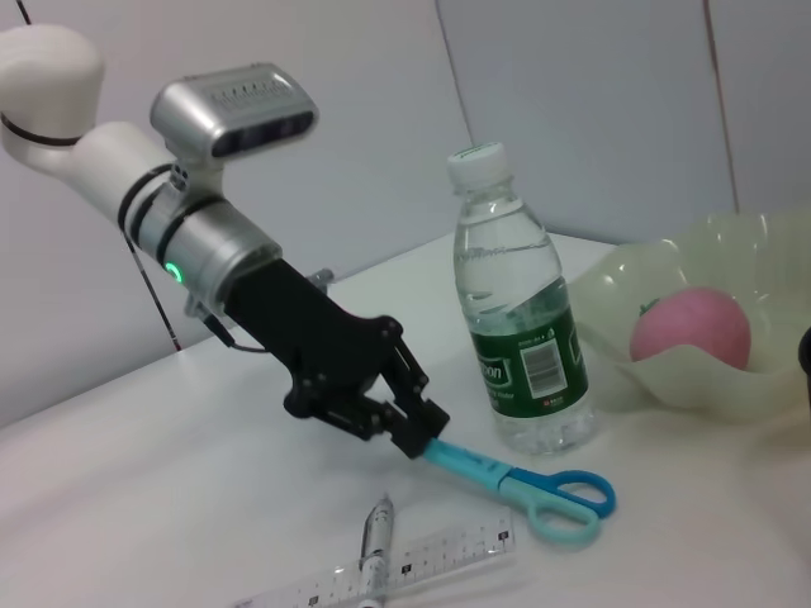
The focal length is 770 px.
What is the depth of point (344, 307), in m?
0.812
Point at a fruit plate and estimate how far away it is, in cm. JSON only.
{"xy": [750, 256], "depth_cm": 53.1}
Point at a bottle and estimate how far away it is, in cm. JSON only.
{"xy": [511, 285], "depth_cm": 40.2}
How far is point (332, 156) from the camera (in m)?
0.860
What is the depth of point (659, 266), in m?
0.550
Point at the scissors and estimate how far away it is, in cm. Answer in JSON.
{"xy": [536, 490], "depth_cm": 40.9}
